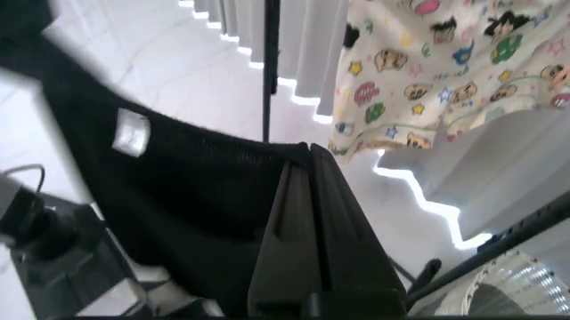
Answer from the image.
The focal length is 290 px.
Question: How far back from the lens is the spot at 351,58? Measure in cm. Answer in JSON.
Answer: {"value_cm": 45.6}

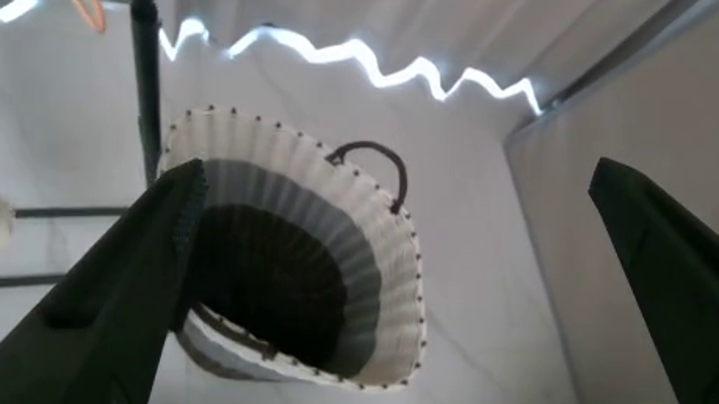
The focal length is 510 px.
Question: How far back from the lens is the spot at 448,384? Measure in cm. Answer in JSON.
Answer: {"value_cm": 128.8}

